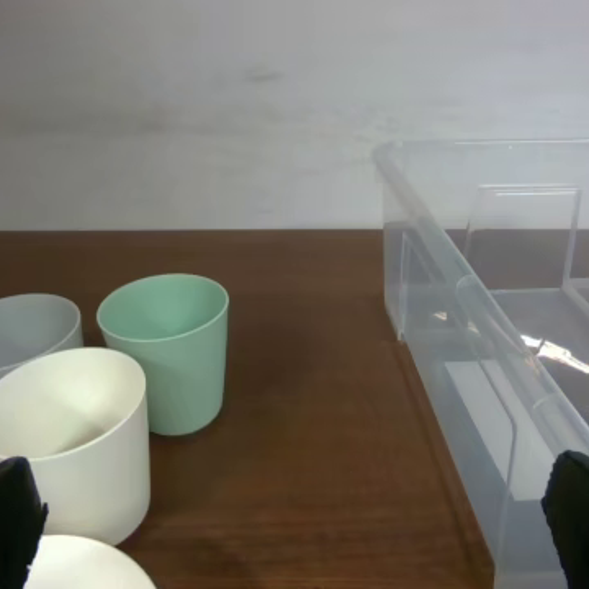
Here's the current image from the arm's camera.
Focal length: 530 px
* **gripper approach distance the green cup at [164, 311] (cm):** 24.2
* **lateral correction for the green cup at [164, 311] (cm; positive means right):** -8.9
